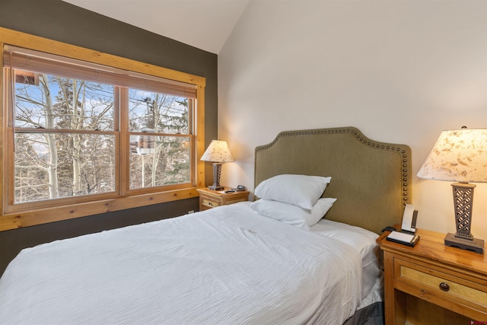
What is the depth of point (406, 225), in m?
1.395
